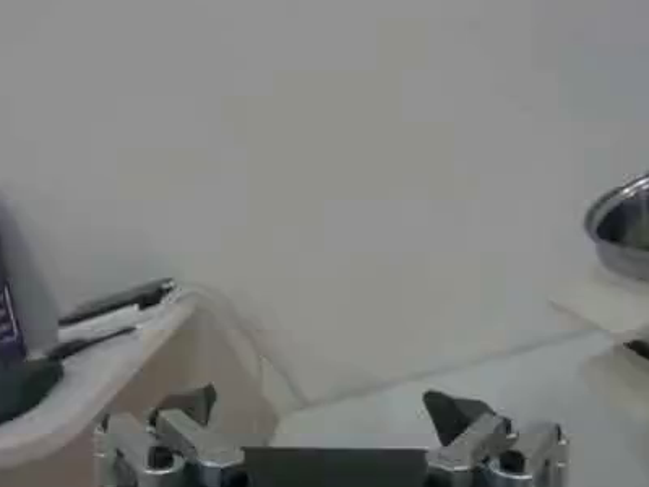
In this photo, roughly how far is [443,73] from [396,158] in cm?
11.2

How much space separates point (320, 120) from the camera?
689 mm

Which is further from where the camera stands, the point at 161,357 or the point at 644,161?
the point at 161,357

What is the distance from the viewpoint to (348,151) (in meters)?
0.693

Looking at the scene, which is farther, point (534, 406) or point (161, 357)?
point (161, 357)

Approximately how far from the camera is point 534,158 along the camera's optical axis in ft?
2.173

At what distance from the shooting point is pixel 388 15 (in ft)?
2.133

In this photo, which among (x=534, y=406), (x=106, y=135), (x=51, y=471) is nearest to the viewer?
(x=534, y=406)

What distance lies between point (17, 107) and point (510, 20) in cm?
66.0

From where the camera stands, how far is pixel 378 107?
67.5 cm

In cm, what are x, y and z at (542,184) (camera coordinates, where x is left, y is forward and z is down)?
(-26.4, 66.8, -7.1)

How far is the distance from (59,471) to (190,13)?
739 millimetres

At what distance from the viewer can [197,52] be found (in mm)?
693

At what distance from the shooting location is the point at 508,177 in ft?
2.204

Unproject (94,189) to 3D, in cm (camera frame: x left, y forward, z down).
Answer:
(33.0, 75.2, -7.8)

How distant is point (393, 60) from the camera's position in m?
0.661

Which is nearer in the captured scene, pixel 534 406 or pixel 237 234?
pixel 534 406

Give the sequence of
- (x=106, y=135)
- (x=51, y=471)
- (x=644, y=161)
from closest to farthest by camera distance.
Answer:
(x=644, y=161)
(x=106, y=135)
(x=51, y=471)

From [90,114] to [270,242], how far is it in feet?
1.006

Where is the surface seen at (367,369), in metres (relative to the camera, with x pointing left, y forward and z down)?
(-0.060, 0.753, 0.178)

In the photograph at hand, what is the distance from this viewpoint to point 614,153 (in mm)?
648

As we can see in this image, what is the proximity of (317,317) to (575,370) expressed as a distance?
325 mm

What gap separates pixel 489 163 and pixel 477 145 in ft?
0.085
